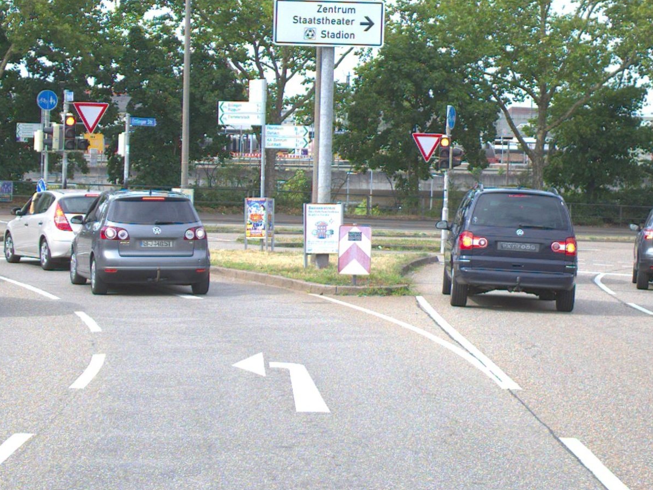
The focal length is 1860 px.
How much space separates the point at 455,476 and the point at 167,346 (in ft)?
27.6

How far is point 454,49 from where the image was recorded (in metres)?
72.5

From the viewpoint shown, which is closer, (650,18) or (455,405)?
(455,405)

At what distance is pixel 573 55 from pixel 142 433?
62.6 m

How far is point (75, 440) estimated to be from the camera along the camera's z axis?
37.4ft

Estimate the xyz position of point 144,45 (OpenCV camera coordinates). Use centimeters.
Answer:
(-663, -723, 6786)

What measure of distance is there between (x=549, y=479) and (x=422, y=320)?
41.9ft

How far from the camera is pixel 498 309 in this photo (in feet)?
85.1

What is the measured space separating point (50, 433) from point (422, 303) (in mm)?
14645

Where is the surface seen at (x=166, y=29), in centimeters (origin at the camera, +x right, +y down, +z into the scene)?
(-618, -830, 7201)

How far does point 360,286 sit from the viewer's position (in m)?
28.4

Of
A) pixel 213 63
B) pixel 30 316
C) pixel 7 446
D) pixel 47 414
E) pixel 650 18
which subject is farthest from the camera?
pixel 650 18

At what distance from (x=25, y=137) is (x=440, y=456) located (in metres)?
57.5

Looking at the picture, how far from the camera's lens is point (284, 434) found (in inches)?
470

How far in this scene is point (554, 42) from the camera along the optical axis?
7253 cm

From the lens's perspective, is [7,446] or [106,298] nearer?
[7,446]

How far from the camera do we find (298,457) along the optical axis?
10.9 meters

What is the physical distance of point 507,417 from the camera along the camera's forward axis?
13006mm

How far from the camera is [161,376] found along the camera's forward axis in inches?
610

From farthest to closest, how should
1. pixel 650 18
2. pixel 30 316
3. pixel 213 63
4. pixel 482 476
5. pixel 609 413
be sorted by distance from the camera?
pixel 650 18 > pixel 213 63 > pixel 30 316 > pixel 609 413 > pixel 482 476

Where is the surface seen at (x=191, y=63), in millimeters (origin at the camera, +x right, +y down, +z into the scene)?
(-5193, -6912, 71632)

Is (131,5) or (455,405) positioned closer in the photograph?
(455,405)

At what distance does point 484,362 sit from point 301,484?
7590 mm
